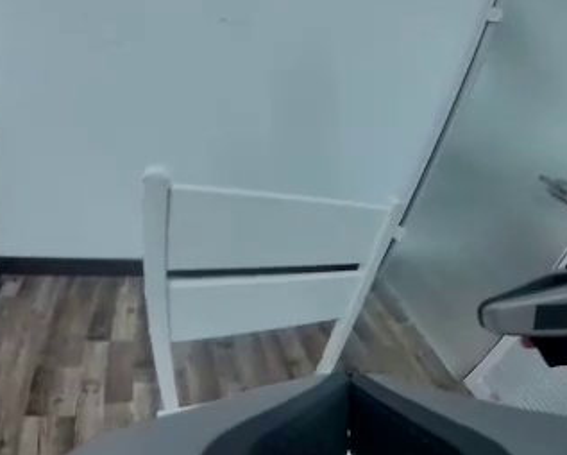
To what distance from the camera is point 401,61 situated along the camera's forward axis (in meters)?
1.108

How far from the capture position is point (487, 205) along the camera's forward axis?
1076 mm

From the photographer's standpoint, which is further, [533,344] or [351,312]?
[351,312]

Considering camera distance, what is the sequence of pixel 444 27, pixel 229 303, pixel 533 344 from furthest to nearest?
pixel 444 27 > pixel 229 303 > pixel 533 344

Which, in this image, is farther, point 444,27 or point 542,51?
point 444,27

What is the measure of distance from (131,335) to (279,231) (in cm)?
104.1

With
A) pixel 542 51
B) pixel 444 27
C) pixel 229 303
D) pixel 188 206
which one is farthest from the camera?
pixel 444 27

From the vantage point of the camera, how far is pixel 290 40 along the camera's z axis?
3.233 feet

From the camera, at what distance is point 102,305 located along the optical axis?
1.165 meters

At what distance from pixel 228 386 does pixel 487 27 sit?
84.58 inches

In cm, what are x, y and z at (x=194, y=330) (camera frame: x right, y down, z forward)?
(-14.4, 15.8, 41.1)

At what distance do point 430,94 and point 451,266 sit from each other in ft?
3.131

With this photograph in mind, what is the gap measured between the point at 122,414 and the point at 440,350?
1540mm

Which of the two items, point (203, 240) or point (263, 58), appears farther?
point (263, 58)

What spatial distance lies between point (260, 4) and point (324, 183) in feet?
2.802

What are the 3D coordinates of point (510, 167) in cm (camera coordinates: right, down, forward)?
(103.2, -30.0, 95.9)

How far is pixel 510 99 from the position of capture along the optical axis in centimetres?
94.2

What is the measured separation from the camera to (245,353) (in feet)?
3.627

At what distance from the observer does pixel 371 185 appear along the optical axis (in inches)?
57.31

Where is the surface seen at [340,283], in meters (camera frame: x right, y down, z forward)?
(0.104, 0.105, 0.486)

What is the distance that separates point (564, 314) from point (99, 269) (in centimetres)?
163.9

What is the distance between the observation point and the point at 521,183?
0.907m

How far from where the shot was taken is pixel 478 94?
3.654ft
